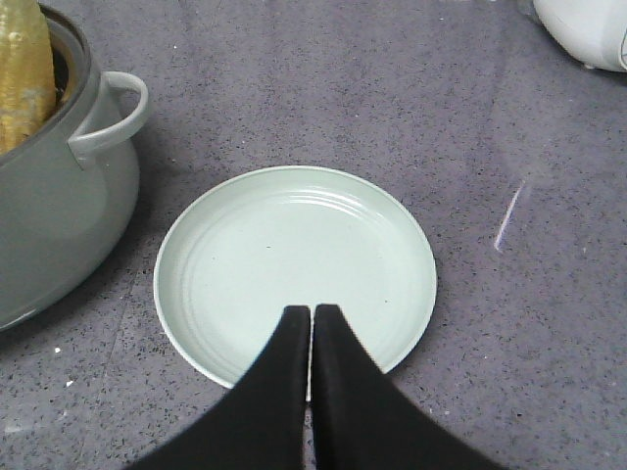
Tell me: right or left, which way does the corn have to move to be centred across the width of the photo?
Right.
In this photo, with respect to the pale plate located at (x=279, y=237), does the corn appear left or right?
Left.
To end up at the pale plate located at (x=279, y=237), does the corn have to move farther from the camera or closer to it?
Farther.
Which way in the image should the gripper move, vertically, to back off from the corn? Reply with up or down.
Down.
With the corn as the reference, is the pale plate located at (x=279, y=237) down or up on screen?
Down.
